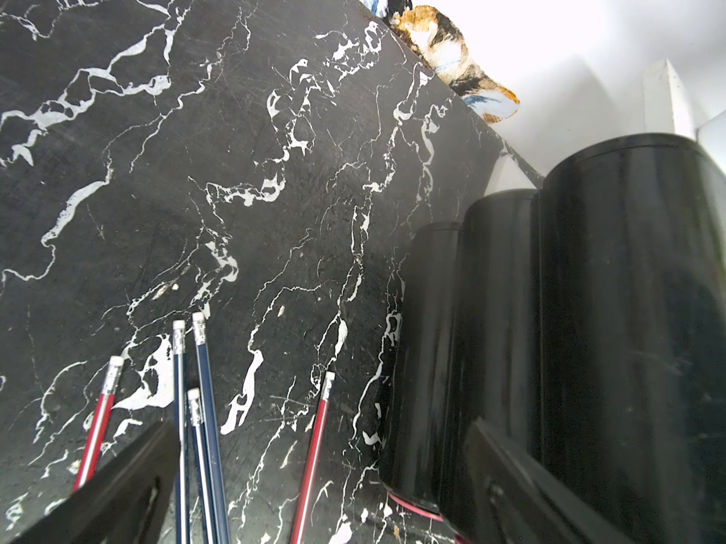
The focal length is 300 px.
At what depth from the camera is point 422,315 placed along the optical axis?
0.237 meters

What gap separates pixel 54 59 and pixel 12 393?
19.2 cm

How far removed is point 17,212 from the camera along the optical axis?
147 millimetres

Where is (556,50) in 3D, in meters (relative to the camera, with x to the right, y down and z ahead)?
(0.223, -0.243, 0.383)

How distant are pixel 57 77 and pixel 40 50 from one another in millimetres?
19

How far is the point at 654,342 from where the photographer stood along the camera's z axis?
13.6 cm

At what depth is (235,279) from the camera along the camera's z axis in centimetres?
20.8

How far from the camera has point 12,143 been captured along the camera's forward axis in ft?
0.493

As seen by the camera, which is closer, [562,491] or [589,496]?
[562,491]

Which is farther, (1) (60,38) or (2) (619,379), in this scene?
(1) (60,38)

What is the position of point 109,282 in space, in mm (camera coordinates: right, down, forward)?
(-153, 6, 166)

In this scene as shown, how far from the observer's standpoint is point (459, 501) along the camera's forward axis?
166mm

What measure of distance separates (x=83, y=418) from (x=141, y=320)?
0.179 ft

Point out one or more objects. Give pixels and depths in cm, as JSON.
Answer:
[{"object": "cabinet", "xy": [630, 306], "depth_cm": 14.4}, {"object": "tabletop", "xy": [134, 189], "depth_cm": 18.2}]

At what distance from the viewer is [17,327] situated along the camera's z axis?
139mm

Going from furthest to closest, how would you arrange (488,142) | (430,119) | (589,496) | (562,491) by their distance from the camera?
(488,142) > (430,119) > (589,496) > (562,491)

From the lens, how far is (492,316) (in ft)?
0.626

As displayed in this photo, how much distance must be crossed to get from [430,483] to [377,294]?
0.438 feet
